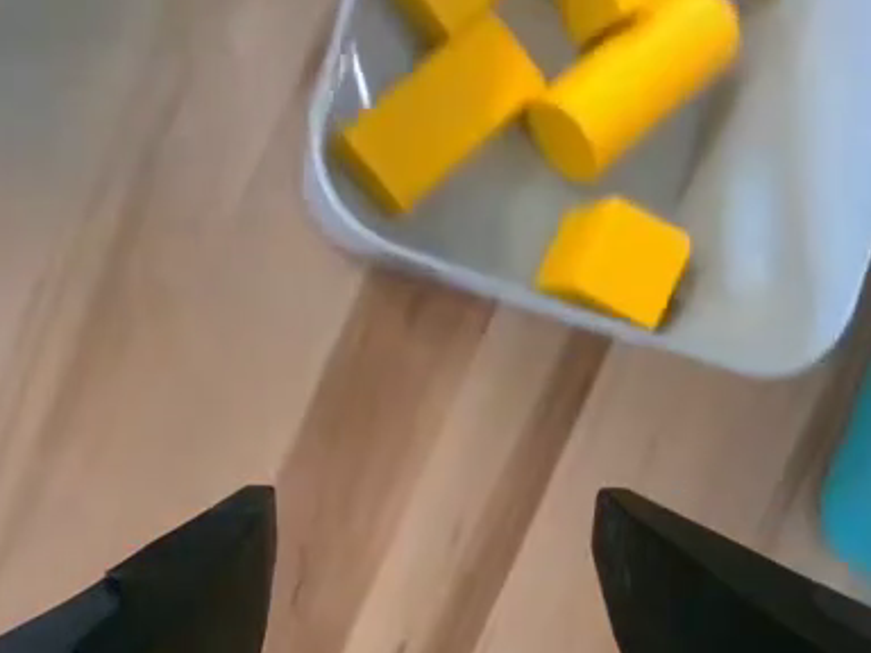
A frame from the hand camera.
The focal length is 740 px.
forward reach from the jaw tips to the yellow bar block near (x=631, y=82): 0.134 meters.
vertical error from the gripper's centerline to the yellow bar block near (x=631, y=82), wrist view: 0.069 meters up.
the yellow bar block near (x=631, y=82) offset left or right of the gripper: 0.062 meters right.
